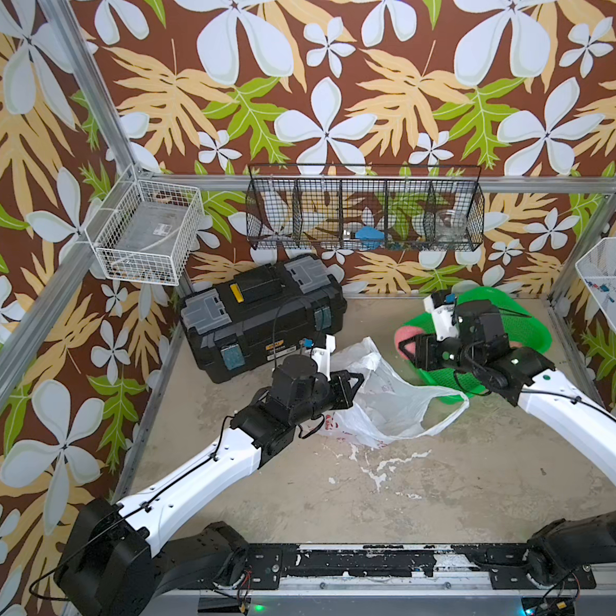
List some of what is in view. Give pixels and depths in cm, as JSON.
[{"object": "black wire basket", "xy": [307, 207], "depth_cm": 99.9}, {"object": "black tool case", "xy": [232, 329], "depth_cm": 92.0}, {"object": "black base rail", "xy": [503, 567], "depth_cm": 75.7}, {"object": "blue object in rear basket", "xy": [370, 237], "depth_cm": 96.1}]
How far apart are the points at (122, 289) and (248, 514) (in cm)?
59.9
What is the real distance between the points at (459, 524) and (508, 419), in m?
0.294
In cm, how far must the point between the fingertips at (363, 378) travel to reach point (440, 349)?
17.2
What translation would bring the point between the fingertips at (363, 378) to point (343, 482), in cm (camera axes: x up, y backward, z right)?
-24.7, -8.8, -4.3
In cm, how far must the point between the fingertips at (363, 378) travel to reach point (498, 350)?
27.6
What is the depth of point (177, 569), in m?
0.523
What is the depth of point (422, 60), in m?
0.761
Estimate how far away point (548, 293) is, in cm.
126.3
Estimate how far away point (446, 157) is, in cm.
91.8
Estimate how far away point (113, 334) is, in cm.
87.6
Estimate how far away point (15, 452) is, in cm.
61.3
